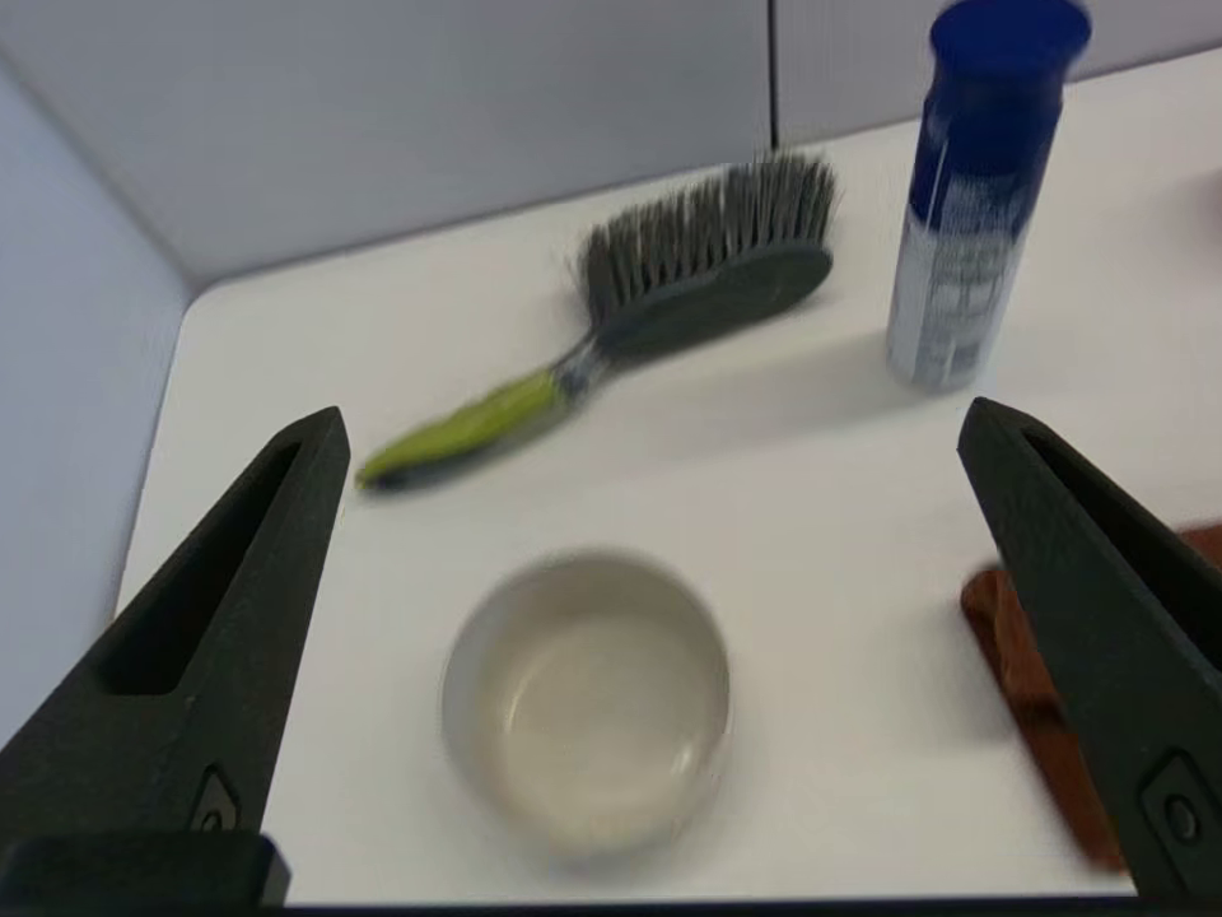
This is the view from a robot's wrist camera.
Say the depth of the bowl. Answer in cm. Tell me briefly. Estimated at 35.6 centimeters.
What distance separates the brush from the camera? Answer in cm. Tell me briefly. Its depth is about 42.5 centimeters.
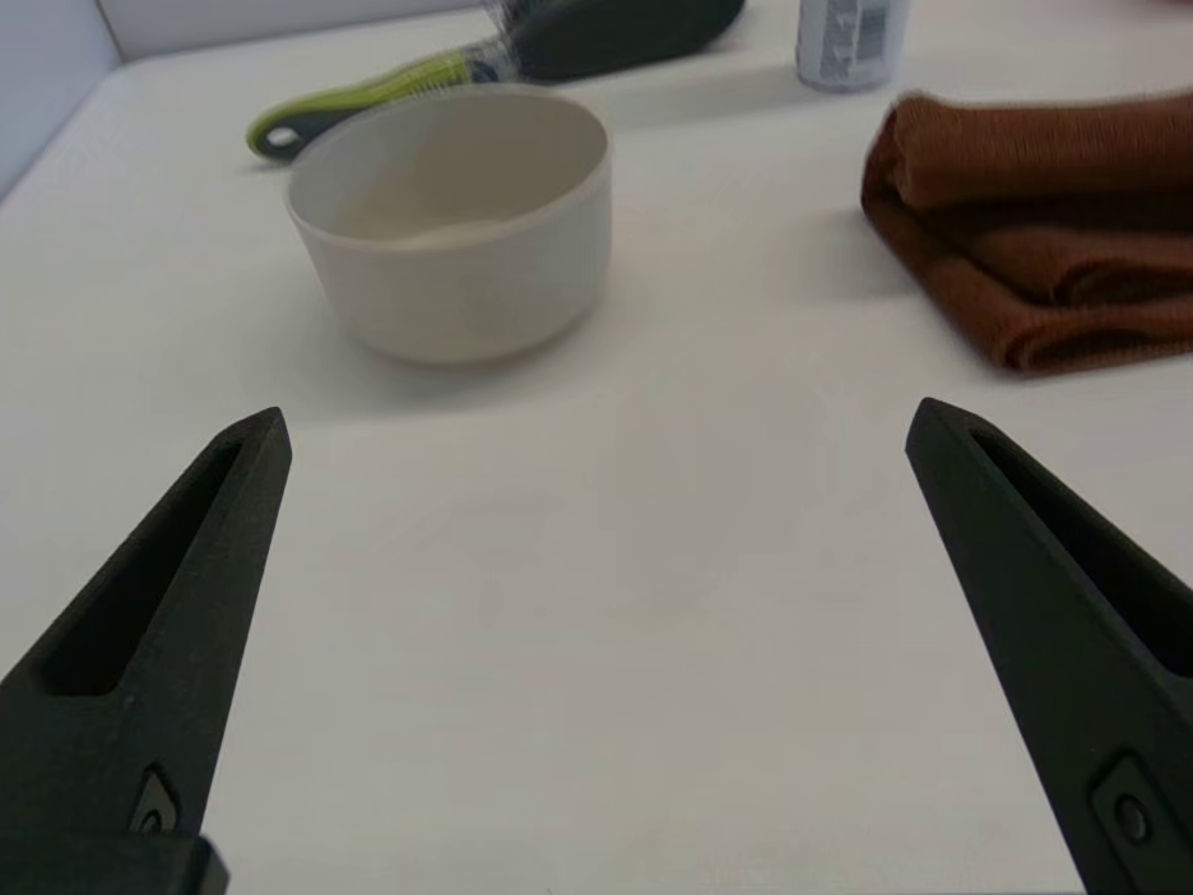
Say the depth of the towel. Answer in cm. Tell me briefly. Estimated at 27.1 centimeters.
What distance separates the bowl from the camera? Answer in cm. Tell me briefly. Its depth is about 34.6 centimeters.
